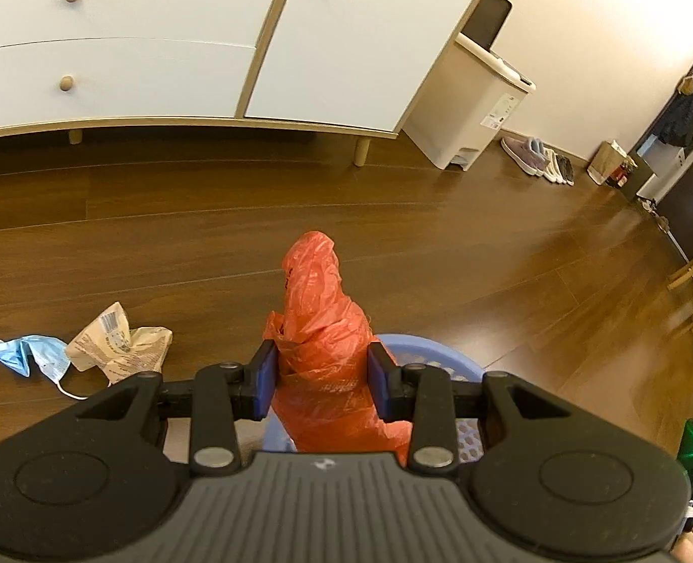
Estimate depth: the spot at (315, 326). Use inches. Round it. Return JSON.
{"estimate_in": 5}
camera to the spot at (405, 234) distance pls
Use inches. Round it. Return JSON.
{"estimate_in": 30}
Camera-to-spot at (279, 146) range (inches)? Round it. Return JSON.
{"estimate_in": 30}
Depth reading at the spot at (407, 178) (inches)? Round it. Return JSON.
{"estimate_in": 36}
